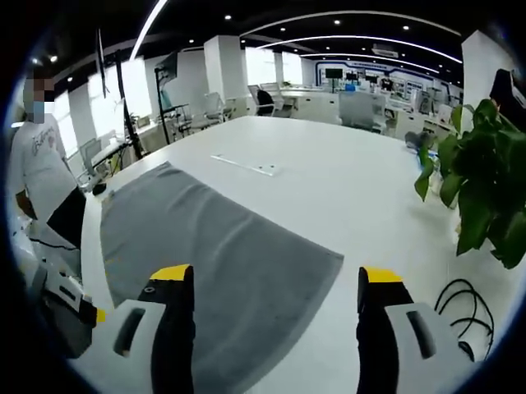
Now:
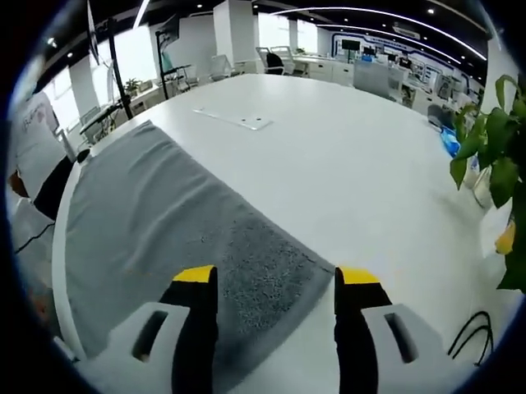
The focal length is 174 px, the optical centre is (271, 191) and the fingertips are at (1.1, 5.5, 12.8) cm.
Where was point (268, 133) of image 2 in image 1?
[282, 177]
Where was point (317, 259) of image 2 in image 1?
[331, 252]
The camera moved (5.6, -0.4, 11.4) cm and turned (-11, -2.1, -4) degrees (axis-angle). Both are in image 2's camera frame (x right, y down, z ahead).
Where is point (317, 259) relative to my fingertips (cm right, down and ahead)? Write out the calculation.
In image 1: (331, 252)
Lens distortion: too large to triangulate
Depth by eye ≈ 14.3 cm
Right of the camera ≈ 4.1 cm
Down from the camera ≈ 6.1 cm
Offset = (right, down, depth) - fingertips = (4.1, 6.1, 14.3) - (1.1, 5.5, 12.8) = (3.0, 0.6, 1.5) cm
Would closing now pinch that exact spot? no
